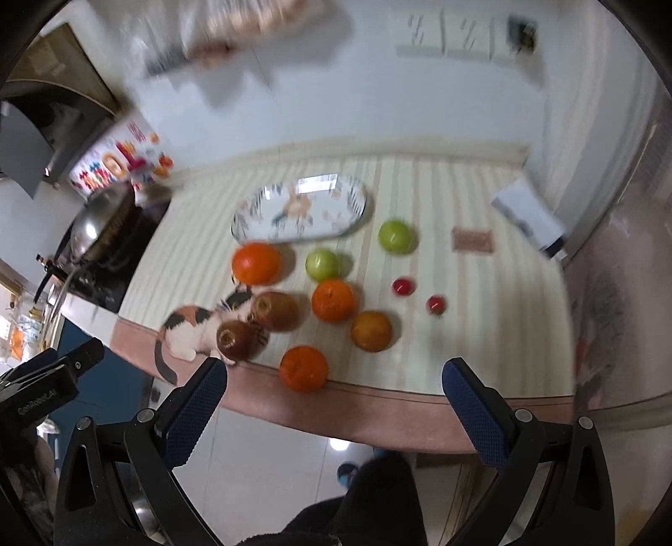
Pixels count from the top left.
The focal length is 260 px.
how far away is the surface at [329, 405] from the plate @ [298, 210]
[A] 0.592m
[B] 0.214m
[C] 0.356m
[C]
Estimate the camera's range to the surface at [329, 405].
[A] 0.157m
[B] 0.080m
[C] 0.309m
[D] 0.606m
[C]
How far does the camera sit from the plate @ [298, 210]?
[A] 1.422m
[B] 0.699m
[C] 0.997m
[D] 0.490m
[D]
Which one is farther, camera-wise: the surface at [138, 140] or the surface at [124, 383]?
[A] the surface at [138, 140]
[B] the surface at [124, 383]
[B]
